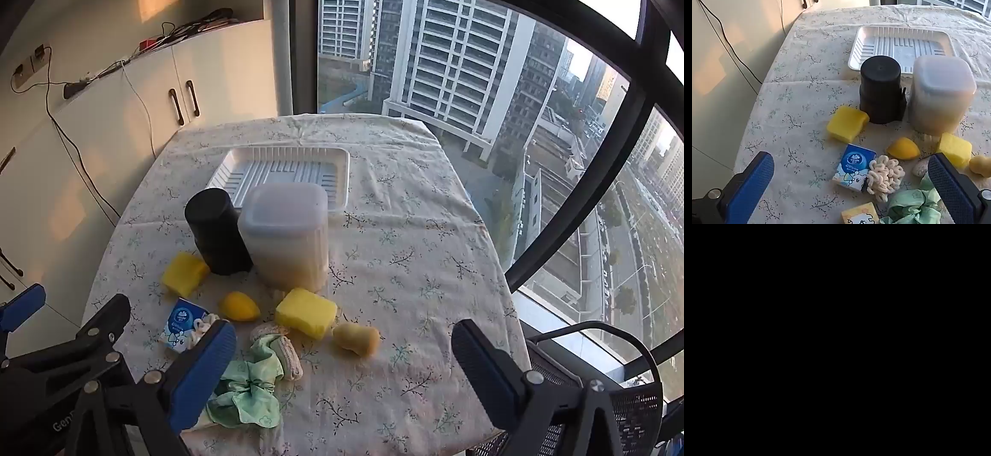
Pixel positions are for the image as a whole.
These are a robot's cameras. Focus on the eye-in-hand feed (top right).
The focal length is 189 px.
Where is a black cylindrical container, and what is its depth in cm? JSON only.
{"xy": [880, 89], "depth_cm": 30.5}
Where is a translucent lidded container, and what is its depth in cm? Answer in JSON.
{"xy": [941, 95], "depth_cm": 26.5}
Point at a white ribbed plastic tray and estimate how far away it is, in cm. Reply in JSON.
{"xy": [902, 48], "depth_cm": 50.4}
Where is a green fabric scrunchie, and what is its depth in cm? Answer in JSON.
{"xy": [909, 217], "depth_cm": 23.1}
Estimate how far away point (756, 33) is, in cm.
60.0
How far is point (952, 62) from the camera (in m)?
0.290
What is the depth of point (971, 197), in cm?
6.5
